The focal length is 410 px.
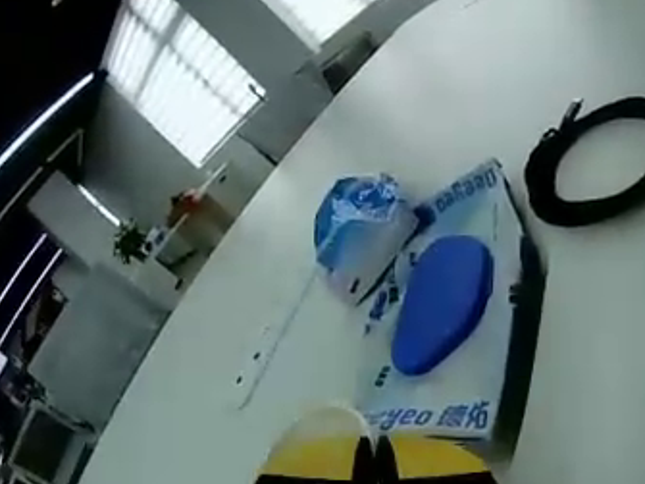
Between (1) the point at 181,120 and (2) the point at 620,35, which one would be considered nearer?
(2) the point at 620,35

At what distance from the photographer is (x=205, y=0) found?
2.75 meters

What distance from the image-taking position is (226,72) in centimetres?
334.0

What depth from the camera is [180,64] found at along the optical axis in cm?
351.4

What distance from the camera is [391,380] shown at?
0.790 feet

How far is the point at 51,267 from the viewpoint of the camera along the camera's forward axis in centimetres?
497.6

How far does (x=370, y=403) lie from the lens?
0.778ft

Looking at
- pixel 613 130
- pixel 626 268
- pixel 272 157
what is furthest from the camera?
pixel 272 157

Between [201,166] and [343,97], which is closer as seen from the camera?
[343,97]

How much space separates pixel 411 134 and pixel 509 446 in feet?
1.52

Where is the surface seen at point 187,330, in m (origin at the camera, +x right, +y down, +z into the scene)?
(-0.258, 0.165, 0.732)

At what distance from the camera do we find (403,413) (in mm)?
202

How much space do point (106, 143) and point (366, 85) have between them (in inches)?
210.70

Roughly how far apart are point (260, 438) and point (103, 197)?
21.505 feet

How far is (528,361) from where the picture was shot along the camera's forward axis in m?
0.19

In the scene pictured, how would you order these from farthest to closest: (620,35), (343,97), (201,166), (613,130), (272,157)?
1. (201,166)
2. (272,157)
3. (343,97)
4. (620,35)
5. (613,130)

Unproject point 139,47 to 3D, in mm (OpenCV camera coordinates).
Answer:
(-1954, -1967, 3570)

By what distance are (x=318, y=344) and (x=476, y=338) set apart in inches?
7.05

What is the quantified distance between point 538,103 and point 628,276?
249 millimetres

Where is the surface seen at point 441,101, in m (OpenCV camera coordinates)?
(0.170, -0.207, 0.554)

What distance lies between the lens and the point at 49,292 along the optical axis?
190.63 inches

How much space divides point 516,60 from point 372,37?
2.27 m

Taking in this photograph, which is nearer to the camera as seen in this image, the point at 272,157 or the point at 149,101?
the point at 272,157
